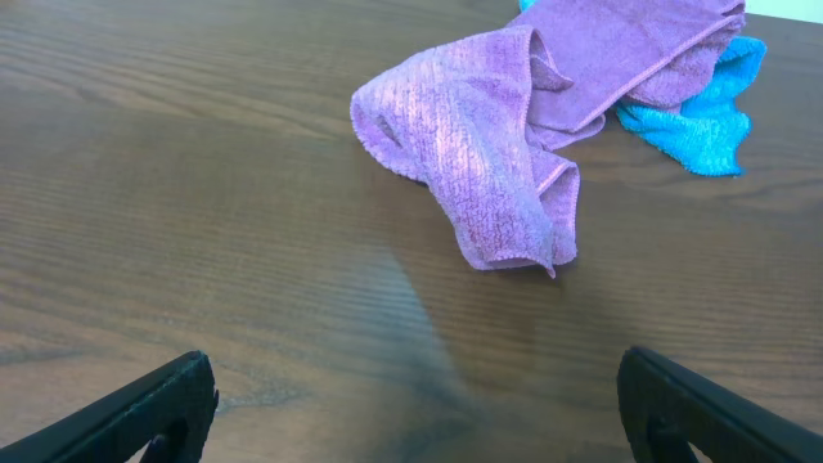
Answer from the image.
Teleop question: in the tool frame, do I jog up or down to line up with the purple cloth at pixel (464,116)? up
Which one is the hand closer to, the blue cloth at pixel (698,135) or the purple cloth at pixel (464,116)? purple cloth
